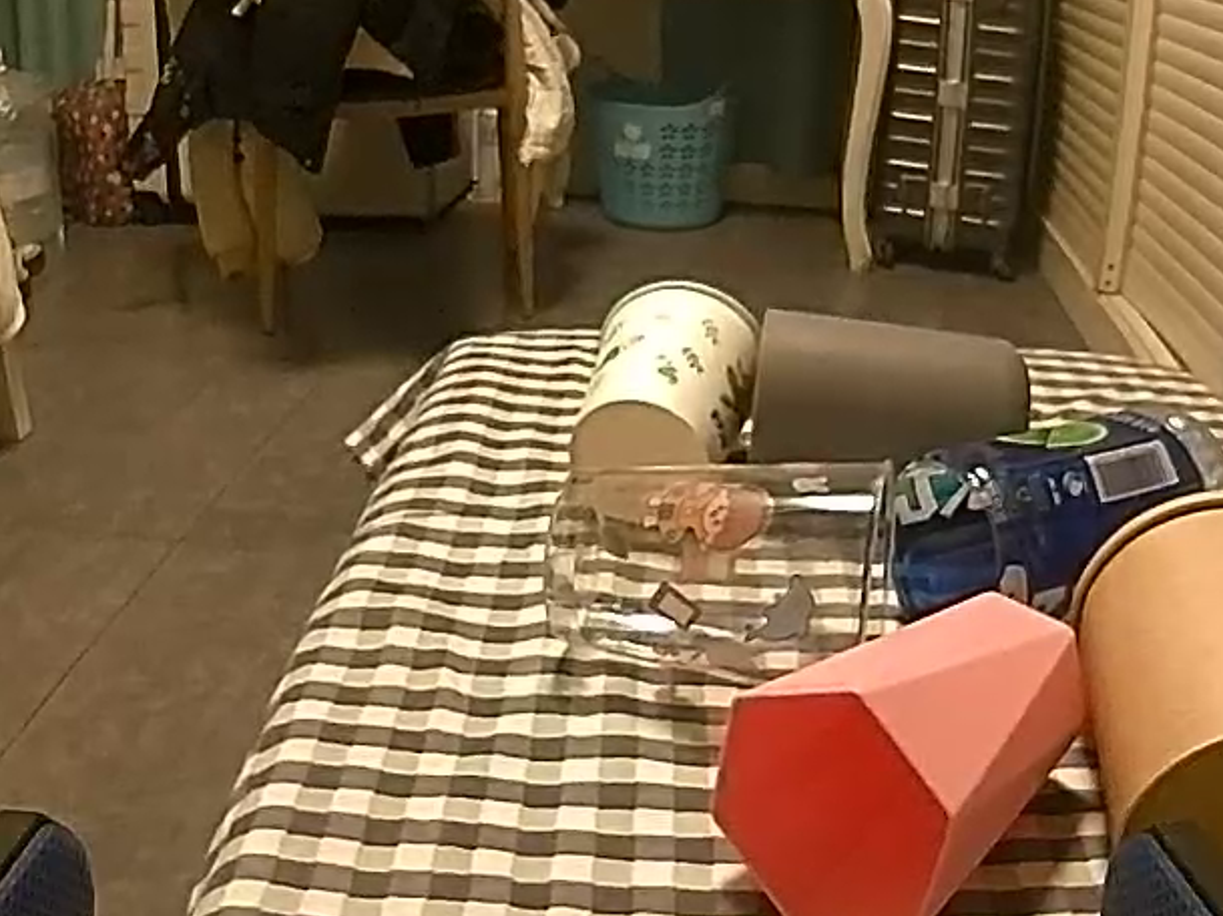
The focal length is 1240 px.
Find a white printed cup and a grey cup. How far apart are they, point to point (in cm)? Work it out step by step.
White printed cup: pixel (665, 370), depth ≈ 44.8 cm
Grey cup: pixel (888, 386), depth ≈ 44.4 cm
Difference in the image plane ≈ 8.2 cm
Depth difference = 44.8 - 44.4 = 0.4 cm
Total distance = sqrt(difference in the image plane^2 + depth difference^2) = sqrt(8.2^2 + 0.4^2) = 8.2 cm
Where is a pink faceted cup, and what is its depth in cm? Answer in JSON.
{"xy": [888, 778], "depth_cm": 25.6}
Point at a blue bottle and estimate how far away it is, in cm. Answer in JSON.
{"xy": [1063, 495], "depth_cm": 35.5}
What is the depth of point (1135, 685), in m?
0.28
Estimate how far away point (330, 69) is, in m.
1.67
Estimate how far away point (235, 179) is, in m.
2.04
